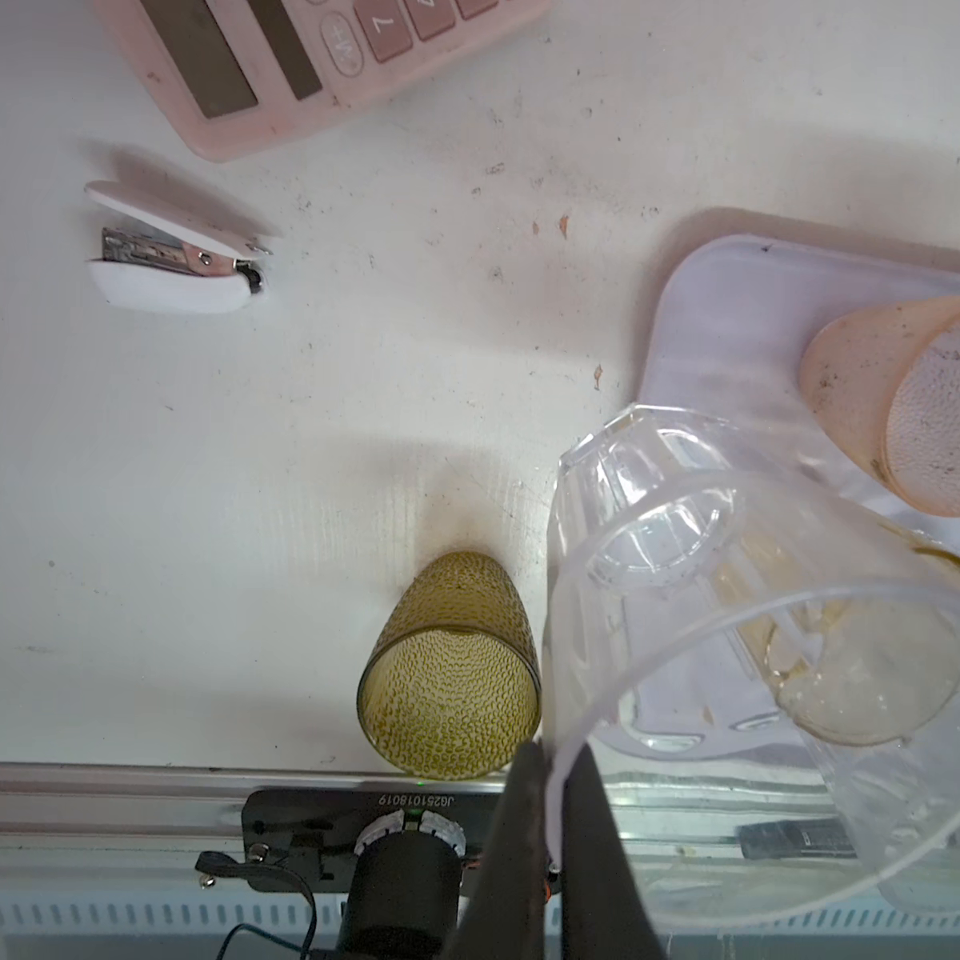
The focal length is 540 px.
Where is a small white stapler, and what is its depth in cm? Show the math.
Pixel: (189, 268)
Edges: (142, 309), (185, 211)
Span in pixels = sqrt((185 - 142)^2 + (309 - 211)^2) = 107 px
Real span: about 4.0 cm
Distance = focal length * real span / span in pixels = 540 * 4.0 / 107 = 20.2 cm
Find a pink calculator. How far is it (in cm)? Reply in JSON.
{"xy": [253, 71], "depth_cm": 18.2}
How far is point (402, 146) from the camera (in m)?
0.218
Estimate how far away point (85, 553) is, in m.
0.265
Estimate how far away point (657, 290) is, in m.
0.242
